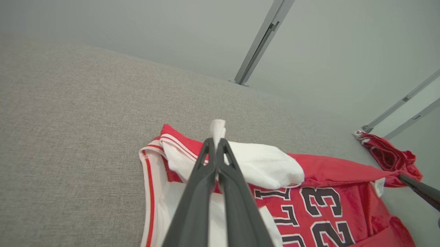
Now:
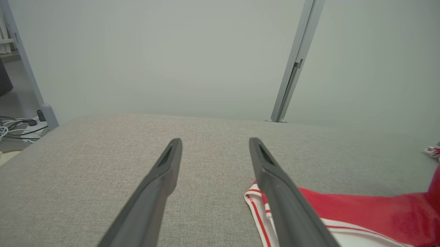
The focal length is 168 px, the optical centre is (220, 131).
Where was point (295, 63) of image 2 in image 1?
[271, 24]
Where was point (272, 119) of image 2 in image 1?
[235, 81]
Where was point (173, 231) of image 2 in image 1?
[114, 189]
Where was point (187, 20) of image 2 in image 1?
out of view
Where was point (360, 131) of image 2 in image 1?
[310, 107]
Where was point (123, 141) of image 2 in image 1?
[52, 76]
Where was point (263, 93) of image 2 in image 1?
[232, 49]
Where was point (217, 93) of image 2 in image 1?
[181, 38]
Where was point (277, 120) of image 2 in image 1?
[241, 82]
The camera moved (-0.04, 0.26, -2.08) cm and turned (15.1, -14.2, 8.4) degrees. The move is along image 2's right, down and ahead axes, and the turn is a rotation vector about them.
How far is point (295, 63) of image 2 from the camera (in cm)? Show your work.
Match in image 1: (271, 24)
Lens distortion: small
With the camera's turn undone = (271, 24) rotated by (-15.1, 14.2, -8.4) degrees = (298, 63)
Disparity in x = 298 - 295 = 3 px, too small to triangulate
Estimated depth ≈ 65.8 cm
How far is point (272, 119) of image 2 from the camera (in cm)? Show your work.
Match in image 1: (235, 81)
Lens distortion: small
With the camera's turn undone = (235, 81) rotated by (-15.1, 14.2, -8.4) degrees = (273, 121)
Disparity in y = 121 - 119 = 2 px, too small to triangulate
Estimated depth ≈ 77.8 cm
